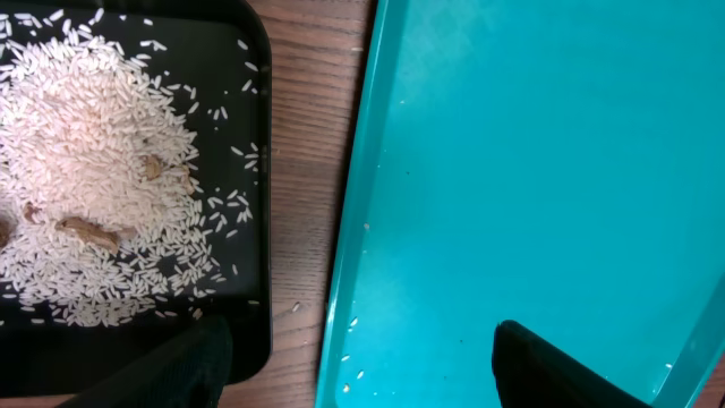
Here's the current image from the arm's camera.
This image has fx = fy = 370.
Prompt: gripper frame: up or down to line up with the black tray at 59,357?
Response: down

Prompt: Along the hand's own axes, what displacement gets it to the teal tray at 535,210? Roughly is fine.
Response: 11 centimetres to the right, 3 centimetres down, 13 centimetres forward

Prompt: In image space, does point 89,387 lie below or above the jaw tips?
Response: below

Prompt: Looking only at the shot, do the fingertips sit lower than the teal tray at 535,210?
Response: yes

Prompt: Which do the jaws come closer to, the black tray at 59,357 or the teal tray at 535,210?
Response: the teal tray

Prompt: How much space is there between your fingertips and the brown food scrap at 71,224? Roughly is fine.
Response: about 17 centimetres

